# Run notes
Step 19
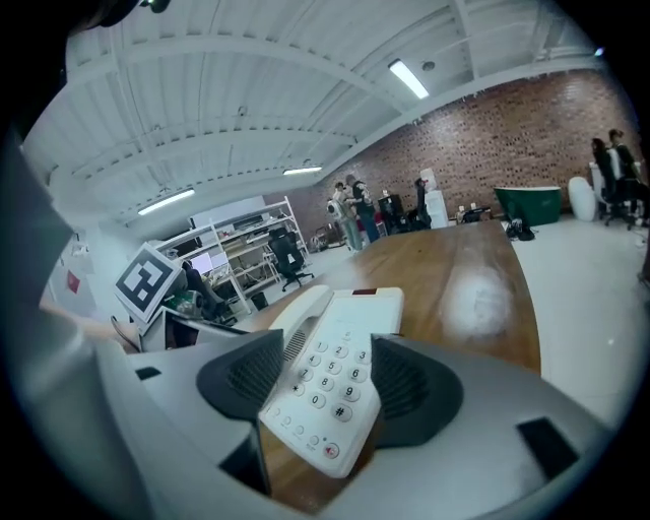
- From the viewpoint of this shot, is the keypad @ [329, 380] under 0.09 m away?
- No.
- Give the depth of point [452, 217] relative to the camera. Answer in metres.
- 2.49 m.
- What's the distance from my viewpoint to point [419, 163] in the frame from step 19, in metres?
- 2.54 m.
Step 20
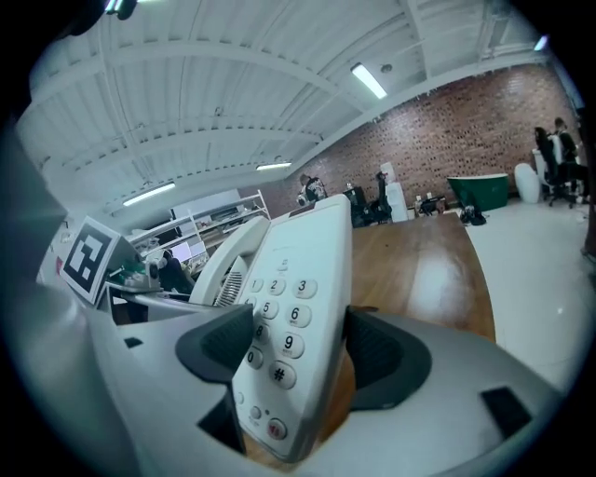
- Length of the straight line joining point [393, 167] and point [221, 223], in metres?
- 4.25 m.
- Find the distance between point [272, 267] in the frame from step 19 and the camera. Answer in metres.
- 3.49 m.
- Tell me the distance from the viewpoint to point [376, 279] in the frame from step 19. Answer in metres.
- 0.41 m.
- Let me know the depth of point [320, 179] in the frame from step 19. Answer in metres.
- 4.82 m.
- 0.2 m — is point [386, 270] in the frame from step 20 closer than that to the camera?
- No.
